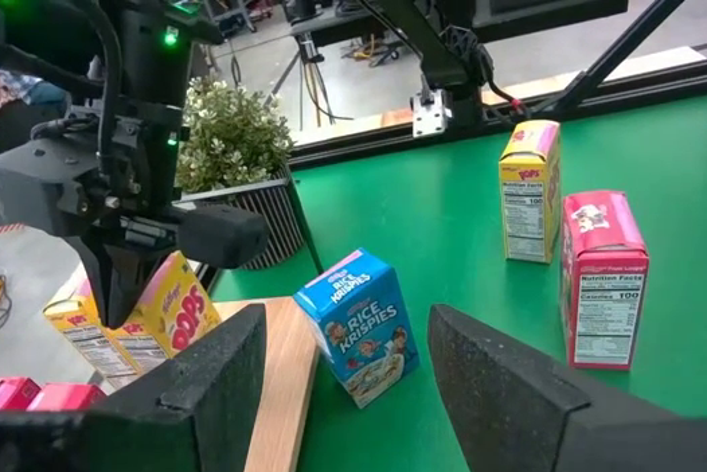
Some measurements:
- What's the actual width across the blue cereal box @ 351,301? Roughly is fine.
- around 8 cm
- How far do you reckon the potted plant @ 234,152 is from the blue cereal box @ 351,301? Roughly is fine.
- around 25 cm
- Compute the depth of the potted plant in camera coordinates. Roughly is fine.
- around 49 cm
